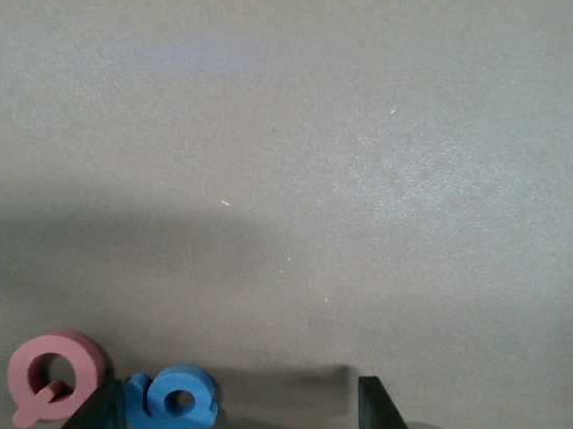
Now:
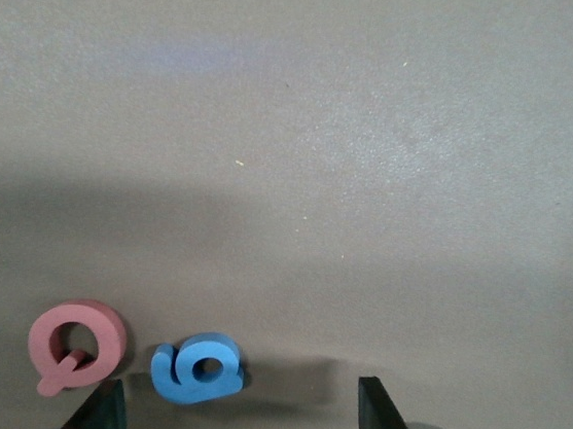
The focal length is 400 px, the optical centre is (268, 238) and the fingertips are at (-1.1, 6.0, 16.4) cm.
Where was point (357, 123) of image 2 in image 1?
[343, 168]
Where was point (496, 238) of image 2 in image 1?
[487, 287]
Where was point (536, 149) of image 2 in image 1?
[528, 199]
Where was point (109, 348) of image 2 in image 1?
[86, 381]
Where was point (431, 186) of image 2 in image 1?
[418, 232]
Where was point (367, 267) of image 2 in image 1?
[352, 312]
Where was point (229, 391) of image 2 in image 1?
[202, 426]
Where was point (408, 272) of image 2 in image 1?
[395, 318]
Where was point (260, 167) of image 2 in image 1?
[246, 207]
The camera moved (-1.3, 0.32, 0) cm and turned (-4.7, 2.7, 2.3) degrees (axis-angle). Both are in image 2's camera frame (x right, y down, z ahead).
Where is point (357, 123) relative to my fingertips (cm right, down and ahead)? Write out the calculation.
Match in image 1: (343, 168)
Lens distortion: small
Without the rotation = (343, 168) rotated by (4.7, -2.7, -2.3) degrees = (321, 132)
Parallax in x = 321 - 357 = -36 px
Pixels from centre = 321 - 268 = 53 px
Depth = (focal length × move right - pixels from centre × move ahead) / parallax = (400 × (-1.3) - 53 × 0) / (-36) = (-520 - 0) / (-36) = -520 / (-36) = 14.4 cm
Right of the camera = (x - centre x) × depth / focal length = (357 - 268) × 14.4 / 400 = 3.2 cm
Down from the camera = (y - centre y) × depth / focal length = (123 - 238) × 14.4 / 400 = -4.1 cm
Offset = (right, down, depth) - fingertips = (3.2, -4.1, 14.4) - (-1.1, 6.0, 16.4) = (4.3, -10.1, -2.0) cm
If I closed now, would that point be between the fingertips? no
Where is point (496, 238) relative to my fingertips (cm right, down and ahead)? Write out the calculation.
Match in image 1: (487, 287)
Lens distortion: small
Without the rotation = (487, 287) rotated by (4.7, -2.7, -2.3) degrees = (463, 245)
Parallax in x = 463 - 496 = -33 px
Pixels from centre = 463 - 268 = 195 px
Depth = (focal length × move right - pixels from centre × move ahead) / parallax = (400 × (-1.3) - 195 × 0) / (-33) = (-520 - 0) / (-33) = -520 / (-33) = 15.8 cm
Right of the camera = (x - centre x) × depth / focal length = (496 - 268) × 15.8 / 400 = 9.0 cm
Down from the camera = (y - centre y) × depth / focal length = (238 - 238) × 15.8 / 400 = 0.0 cm
Offset = (right, down, depth) - fingertips = (9.0, 0.0, 15.8) - (-1.1, 6.0, 16.4) = (10.1, -6.0, -0.6) cm
If I closed now, would that point be between the fingertips? no
